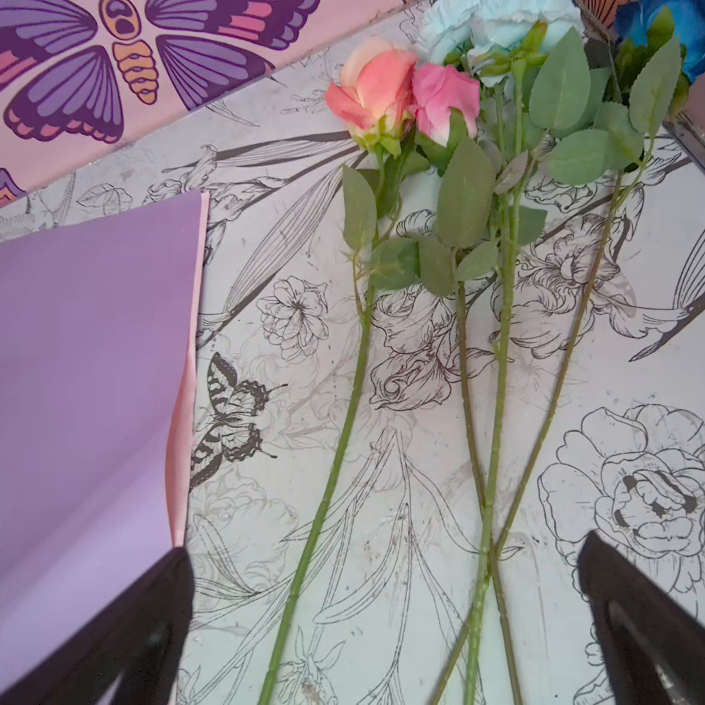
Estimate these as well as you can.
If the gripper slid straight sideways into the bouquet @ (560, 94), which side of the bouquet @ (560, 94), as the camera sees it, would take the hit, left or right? Left.
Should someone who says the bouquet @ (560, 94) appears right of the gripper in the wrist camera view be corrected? No.
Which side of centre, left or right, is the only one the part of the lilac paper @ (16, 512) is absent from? Right.
